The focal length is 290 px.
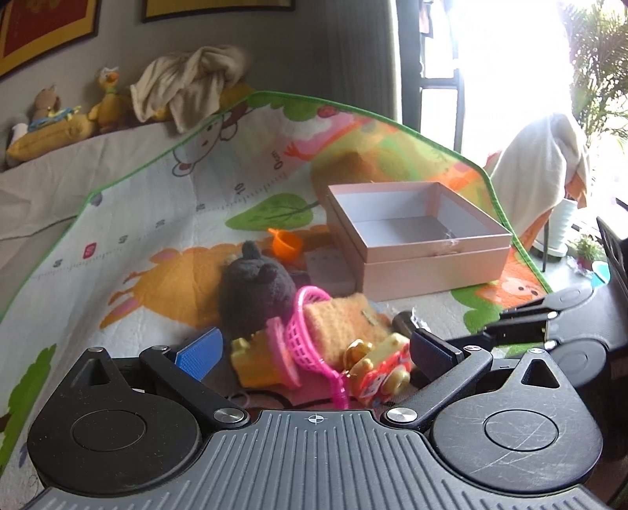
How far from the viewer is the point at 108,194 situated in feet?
2.124

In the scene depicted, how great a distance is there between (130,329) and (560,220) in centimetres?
197.6

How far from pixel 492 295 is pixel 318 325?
239 millimetres

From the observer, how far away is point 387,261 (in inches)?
11.26

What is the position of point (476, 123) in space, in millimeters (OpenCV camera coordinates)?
(1550, -1306, 2307)

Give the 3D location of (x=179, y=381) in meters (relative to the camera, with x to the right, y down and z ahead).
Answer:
(-0.039, 0.035, 0.074)

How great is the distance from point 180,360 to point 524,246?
1394mm

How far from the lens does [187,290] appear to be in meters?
0.323

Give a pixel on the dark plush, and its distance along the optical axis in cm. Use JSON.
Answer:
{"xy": [255, 290], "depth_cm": 23.1}

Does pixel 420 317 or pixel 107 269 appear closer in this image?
pixel 420 317

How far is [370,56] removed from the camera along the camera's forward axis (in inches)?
30.17

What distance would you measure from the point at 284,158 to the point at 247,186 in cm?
9.9

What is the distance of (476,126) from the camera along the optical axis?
231.4cm

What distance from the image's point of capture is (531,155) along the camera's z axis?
0.905 meters

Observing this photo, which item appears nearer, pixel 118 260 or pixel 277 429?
pixel 277 429

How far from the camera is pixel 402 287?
303 mm

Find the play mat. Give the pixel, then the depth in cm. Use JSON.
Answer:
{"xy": [156, 219], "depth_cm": 60.0}

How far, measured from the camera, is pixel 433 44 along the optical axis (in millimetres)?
2228
